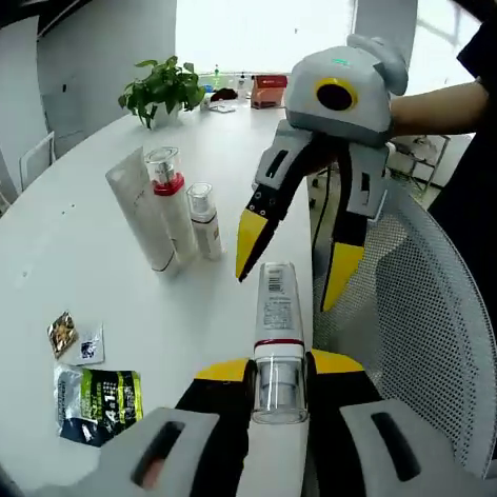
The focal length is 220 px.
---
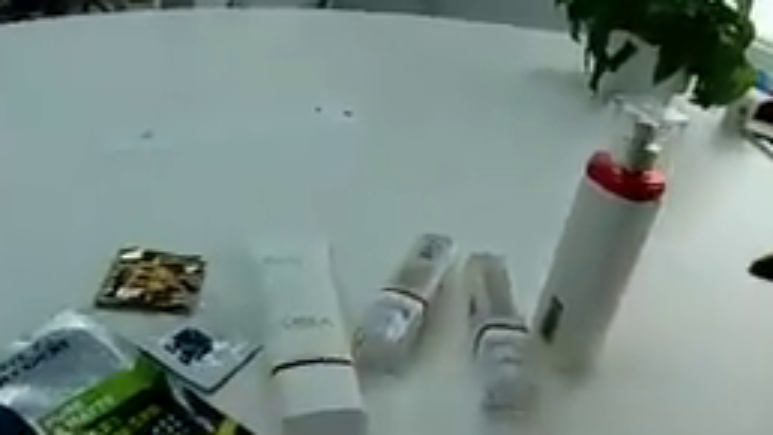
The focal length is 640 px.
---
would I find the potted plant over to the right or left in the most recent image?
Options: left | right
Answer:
right
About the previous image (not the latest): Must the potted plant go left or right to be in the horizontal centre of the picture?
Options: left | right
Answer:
right
